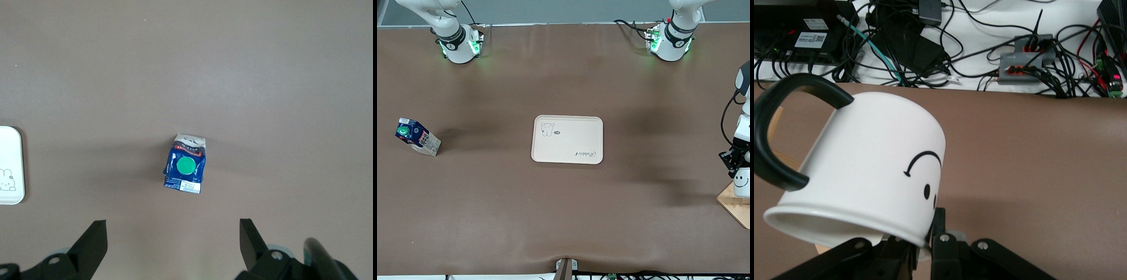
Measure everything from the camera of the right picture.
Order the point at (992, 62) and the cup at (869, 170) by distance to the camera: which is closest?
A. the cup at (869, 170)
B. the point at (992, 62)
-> A
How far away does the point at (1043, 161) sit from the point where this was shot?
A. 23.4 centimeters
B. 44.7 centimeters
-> B
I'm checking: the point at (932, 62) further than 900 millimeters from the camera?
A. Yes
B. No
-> B
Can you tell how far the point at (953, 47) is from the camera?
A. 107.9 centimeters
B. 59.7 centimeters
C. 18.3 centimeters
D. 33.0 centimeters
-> B
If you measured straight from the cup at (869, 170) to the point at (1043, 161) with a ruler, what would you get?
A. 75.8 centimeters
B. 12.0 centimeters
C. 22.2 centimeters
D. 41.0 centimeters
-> D
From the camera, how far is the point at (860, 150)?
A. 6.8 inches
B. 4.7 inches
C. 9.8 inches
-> B
